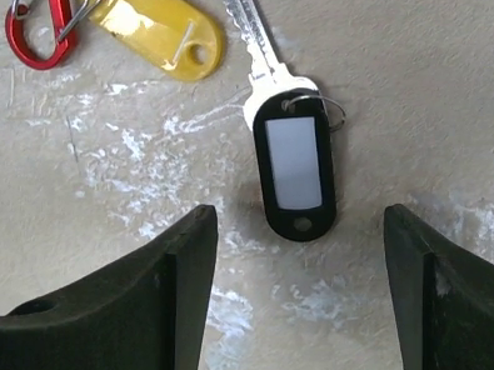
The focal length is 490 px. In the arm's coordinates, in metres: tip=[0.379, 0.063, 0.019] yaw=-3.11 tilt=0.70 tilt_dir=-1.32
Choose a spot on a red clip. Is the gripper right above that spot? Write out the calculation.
Red clip: at (63, 18)
Where the gripper would land: (300, 213)
Error right in the picture: about -0.071 m
Error up in the picture: about 0.058 m
Picture right, in the arm's axes = (cos(yaw), sin(yaw)) = (cos(-3.11), sin(-3.11)) = (-1.000, -0.032)
Picture up, in the arm's axes = (-sin(yaw), cos(yaw)) = (0.032, -1.000)
Move = error right * picture right + error up * picture up = -0.071 * (-1.000, -0.032) + 0.058 * (0.032, -1.000) = (0.073, -0.056) m
Target = tip + move = (0.379, 0.063) + (0.073, -0.056) = (0.452, 0.007) m
Distance to move = sqrt(0.073^2 + (-0.056)^2) = 0.092 m
Lined up (within 0.02 m)? 0.092 >= 0.02, so no
